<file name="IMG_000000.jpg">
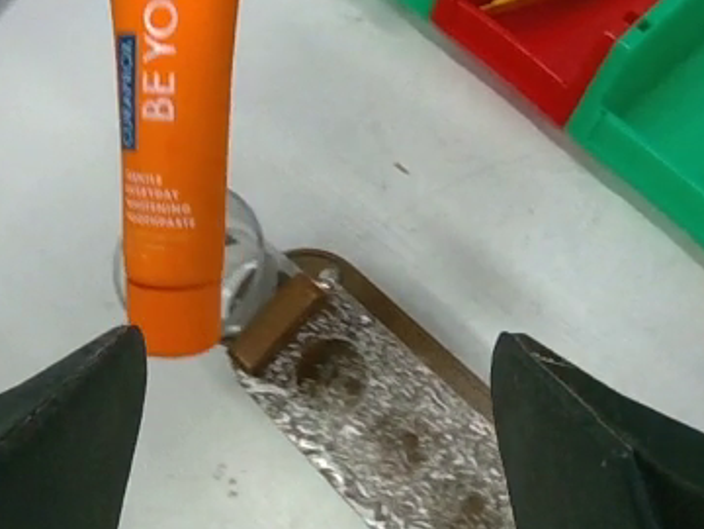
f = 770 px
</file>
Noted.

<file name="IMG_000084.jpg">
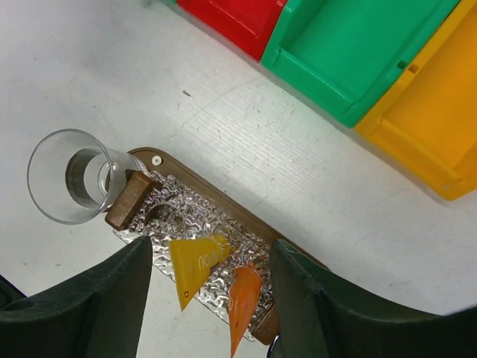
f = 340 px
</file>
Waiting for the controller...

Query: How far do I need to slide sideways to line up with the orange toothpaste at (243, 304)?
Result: Right 2.2 centimetres
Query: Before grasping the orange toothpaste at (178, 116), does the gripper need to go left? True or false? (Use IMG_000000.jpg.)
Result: True
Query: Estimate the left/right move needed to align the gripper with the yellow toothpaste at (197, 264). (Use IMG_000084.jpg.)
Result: Left 1.1 centimetres
